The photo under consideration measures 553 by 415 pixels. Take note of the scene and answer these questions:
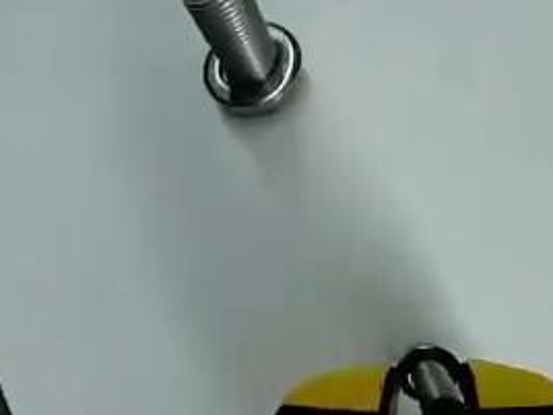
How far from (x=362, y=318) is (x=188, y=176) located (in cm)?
8.3

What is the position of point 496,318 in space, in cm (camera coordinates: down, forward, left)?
(3.9, 12.9, -7.1)

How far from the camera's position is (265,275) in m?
0.152

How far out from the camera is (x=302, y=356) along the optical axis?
0.144m

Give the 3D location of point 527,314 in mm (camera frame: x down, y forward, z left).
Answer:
(38, 127, -82)

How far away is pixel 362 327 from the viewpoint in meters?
0.140

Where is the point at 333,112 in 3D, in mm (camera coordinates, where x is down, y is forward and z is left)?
(-35, 158, -20)

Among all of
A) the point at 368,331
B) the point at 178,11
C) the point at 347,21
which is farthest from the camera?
the point at 178,11

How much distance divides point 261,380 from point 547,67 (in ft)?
0.531

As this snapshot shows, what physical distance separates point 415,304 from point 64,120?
175 mm

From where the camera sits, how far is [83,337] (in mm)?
167

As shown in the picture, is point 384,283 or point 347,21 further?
point 347,21

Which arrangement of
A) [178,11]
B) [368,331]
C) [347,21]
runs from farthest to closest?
[178,11], [347,21], [368,331]

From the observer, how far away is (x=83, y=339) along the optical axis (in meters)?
0.167

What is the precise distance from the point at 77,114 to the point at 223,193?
0.090 meters

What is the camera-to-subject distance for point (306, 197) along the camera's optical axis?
15.4cm

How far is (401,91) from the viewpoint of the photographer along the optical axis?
153 millimetres

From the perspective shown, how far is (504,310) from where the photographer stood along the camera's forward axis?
129 mm

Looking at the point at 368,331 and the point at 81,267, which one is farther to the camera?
the point at 81,267

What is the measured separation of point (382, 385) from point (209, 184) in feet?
0.324

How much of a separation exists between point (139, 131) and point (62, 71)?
0.225 ft

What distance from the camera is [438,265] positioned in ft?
0.452
